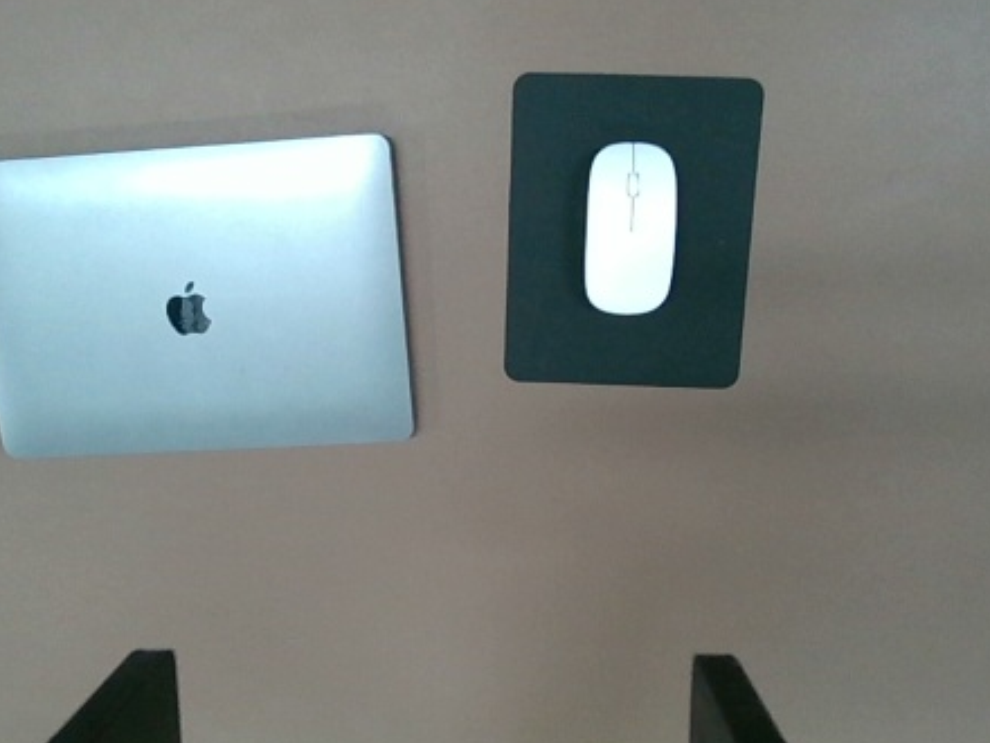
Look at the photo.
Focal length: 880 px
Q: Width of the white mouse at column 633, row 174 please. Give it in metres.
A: Approximately 0.058 metres.
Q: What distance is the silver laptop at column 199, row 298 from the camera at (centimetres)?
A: Approximately 60.7 centimetres.
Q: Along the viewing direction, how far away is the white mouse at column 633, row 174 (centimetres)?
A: Approximately 56.7 centimetres.
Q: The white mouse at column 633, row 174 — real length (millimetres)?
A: Approximately 112 millimetres.
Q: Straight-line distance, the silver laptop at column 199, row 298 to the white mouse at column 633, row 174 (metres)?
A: Approximately 0.308 metres.
